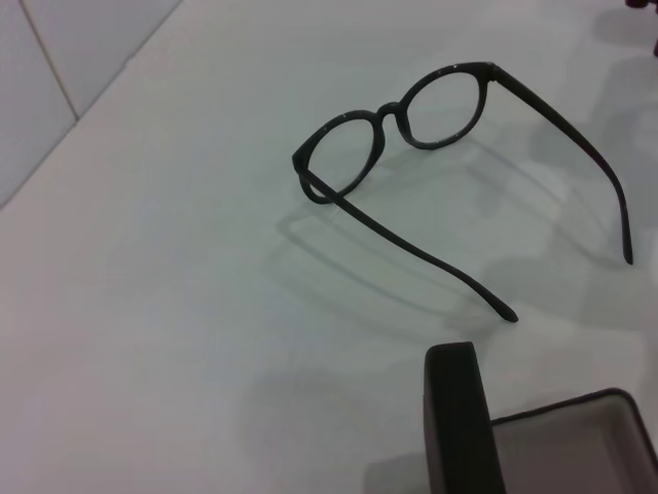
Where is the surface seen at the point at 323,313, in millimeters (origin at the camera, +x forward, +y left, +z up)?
(334, -1, -34)

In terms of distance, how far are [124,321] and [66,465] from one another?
8.2 centimetres

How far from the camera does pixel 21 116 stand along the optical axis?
0.426 metres

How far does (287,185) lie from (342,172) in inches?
1.49

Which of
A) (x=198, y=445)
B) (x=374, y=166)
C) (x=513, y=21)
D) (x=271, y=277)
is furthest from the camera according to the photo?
(x=513, y=21)

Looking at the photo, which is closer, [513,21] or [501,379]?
[501,379]

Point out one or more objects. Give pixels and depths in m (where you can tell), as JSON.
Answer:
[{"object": "case", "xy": [576, 403], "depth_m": 0.277}, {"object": "glasses", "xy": [401, 124]}]

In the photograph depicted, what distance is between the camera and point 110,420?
30.6 cm

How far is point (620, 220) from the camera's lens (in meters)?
0.353

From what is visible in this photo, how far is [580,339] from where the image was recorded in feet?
0.997

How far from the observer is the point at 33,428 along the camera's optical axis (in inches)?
12.12

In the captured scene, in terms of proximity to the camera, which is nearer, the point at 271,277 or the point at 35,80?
the point at 271,277

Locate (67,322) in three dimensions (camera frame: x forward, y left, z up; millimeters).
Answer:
(353, 142, -41)

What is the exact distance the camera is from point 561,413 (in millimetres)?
276

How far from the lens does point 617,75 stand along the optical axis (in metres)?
0.448

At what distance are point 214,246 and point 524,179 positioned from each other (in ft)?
0.638

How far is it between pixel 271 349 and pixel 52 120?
10.33 inches

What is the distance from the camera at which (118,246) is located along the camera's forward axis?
0.390 meters
